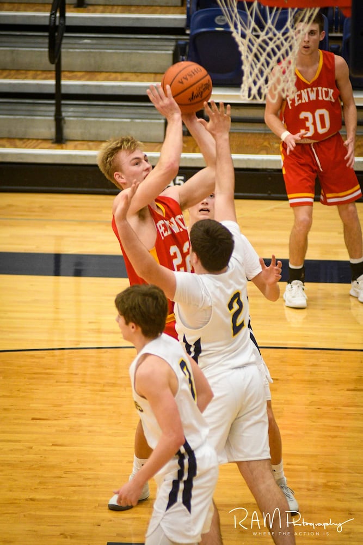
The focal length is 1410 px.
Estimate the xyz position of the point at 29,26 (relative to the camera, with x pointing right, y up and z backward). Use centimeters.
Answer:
(-232, 375, -2150)

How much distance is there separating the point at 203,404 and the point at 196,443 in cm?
25

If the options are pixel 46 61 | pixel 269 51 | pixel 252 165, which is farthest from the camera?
pixel 46 61

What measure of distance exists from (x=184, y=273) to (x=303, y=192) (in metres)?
6.04

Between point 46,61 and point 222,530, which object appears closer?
point 222,530

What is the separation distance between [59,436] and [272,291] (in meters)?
1.93

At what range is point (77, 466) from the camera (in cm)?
669

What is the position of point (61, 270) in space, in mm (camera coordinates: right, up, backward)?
(-1080, 17, -12625)

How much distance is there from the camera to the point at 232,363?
5.19m

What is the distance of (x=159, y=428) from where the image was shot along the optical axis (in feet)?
14.6

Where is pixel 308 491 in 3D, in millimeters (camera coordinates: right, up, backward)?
(575, -993, -6371)

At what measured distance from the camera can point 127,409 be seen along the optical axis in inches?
309

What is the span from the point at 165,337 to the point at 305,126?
265 inches

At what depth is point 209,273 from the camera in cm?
516

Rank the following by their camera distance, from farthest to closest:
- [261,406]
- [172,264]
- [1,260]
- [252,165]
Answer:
[252,165], [1,260], [172,264], [261,406]

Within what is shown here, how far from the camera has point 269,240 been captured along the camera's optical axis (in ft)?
46.8

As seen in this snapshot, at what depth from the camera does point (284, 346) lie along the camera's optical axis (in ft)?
31.6

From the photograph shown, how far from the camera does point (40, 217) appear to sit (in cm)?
1589

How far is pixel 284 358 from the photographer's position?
9242 millimetres

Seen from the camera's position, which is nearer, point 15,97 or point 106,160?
point 106,160

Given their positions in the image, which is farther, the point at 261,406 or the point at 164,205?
the point at 164,205

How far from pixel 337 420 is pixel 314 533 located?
6.18ft

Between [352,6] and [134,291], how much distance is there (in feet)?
5.26
